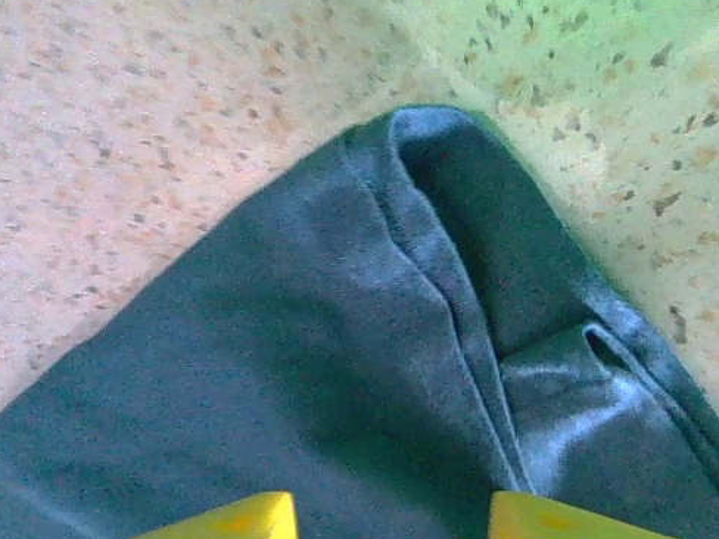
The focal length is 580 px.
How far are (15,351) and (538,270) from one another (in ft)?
0.608

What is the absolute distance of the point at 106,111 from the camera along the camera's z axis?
0.162m

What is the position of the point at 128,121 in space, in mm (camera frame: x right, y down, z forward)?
(-62, -40, 160)

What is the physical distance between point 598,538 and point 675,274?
0.059 metres

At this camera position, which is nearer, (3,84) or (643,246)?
(643,246)

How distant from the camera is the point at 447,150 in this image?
0.384 ft

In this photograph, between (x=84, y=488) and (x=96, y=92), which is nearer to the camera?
(x=96, y=92)

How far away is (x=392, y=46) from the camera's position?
0.405 feet

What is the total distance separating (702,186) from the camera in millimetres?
103

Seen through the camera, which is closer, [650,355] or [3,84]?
[650,355]

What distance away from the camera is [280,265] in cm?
13.8

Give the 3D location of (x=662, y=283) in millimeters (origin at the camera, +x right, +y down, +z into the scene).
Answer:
(59, 3, 109)

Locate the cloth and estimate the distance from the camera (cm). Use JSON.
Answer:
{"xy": [352, 360], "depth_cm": 13.6}

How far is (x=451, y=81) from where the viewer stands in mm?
120

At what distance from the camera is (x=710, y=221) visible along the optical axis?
0.104 m

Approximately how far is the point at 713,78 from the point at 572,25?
0.087 feet

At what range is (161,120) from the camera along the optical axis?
155 mm

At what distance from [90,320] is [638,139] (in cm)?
16.3
